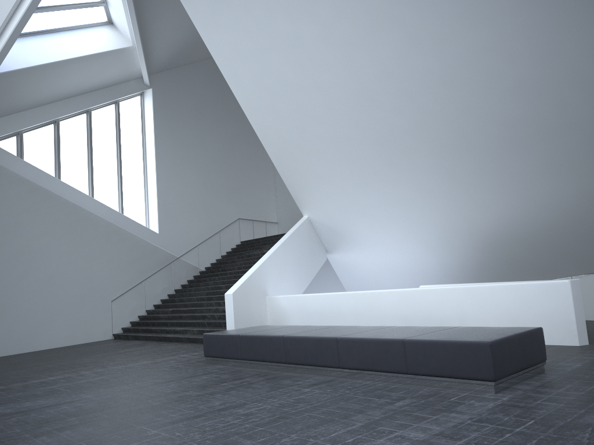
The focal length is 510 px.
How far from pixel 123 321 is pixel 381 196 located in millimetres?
10043

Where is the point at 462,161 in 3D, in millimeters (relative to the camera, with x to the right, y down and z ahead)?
(3686, -1349, 11448)

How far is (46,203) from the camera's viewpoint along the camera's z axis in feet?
52.4

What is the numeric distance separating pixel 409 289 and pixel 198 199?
13210 mm

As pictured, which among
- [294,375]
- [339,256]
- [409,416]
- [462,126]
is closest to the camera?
[409,416]

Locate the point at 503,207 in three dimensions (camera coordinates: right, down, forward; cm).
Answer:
(477, -36, 1191)

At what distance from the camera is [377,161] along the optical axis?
1325 centimetres

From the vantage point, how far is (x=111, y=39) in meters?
17.0

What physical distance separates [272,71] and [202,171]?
1062cm

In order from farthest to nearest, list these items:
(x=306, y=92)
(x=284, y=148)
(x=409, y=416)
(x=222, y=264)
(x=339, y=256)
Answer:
(x=222, y=264), (x=339, y=256), (x=284, y=148), (x=306, y=92), (x=409, y=416)

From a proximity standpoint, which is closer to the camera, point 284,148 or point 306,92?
point 306,92

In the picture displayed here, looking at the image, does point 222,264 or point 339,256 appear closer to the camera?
point 339,256

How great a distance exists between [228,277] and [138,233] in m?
3.71

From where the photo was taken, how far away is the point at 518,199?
449 inches

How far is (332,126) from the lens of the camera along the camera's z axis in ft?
43.0

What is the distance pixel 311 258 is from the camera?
18.0m

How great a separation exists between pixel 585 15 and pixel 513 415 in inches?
234

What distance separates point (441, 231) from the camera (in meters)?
14.2

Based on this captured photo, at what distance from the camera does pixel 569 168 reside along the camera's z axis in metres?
9.92

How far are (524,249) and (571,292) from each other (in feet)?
14.1

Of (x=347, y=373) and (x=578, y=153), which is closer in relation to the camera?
(x=347, y=373)

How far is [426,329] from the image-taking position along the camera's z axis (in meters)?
7.41

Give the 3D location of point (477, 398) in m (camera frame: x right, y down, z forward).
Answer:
(1.94, 1.89, 5.53)
